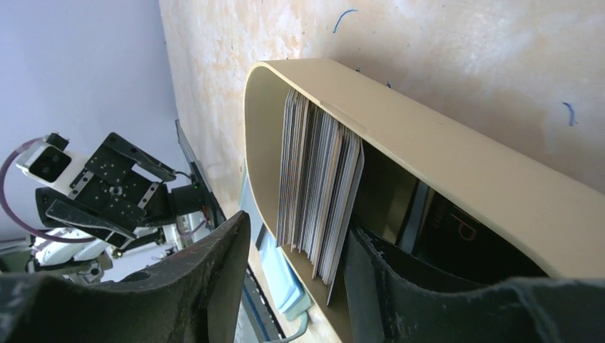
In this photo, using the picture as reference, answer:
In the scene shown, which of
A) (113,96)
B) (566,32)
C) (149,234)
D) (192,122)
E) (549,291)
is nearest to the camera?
(549,291)

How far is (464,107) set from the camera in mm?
108

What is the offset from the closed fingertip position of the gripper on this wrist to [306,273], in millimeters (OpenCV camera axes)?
(6, 31, 12)

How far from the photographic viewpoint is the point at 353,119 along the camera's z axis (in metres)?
0.10

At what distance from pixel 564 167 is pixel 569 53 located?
3.0 centimetres

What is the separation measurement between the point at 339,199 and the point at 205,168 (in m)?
0.55

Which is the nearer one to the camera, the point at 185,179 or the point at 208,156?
the point at 208,156

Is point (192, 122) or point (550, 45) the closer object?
point (550, 45)

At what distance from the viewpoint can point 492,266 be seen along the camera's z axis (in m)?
0.10

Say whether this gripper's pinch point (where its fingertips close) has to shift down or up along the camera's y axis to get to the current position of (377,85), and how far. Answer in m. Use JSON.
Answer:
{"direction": "up", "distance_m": 0.057}

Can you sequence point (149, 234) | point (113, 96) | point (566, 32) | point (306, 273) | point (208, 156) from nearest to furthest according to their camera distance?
point (566, 32), point (306, 273), point (208, 156), point (113, 96), point (149, 234)

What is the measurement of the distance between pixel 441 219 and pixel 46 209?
497 mm

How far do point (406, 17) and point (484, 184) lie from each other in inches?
3.17

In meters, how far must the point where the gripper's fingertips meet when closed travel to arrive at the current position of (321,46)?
0.10

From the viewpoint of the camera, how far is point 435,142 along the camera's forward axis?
87 mm

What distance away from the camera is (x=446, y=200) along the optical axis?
0.350 feet

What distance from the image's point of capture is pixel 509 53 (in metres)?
0.09

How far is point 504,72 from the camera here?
93 millimetres

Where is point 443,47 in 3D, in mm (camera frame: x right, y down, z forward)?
(50, -45, 109)

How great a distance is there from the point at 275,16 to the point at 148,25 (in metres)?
0.67

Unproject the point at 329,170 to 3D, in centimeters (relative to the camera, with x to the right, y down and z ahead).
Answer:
(1.1, -0.1, 12.4)

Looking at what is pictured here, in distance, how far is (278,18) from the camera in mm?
212

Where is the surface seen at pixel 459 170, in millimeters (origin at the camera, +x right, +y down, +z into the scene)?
(39, -1, 76)

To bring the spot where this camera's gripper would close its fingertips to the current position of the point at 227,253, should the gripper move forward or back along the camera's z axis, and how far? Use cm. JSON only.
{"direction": "back", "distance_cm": 5.0}

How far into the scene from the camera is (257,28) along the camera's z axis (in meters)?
0.25

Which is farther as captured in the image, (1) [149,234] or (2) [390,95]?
(1) [149,234]

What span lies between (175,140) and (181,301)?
937 millimetres
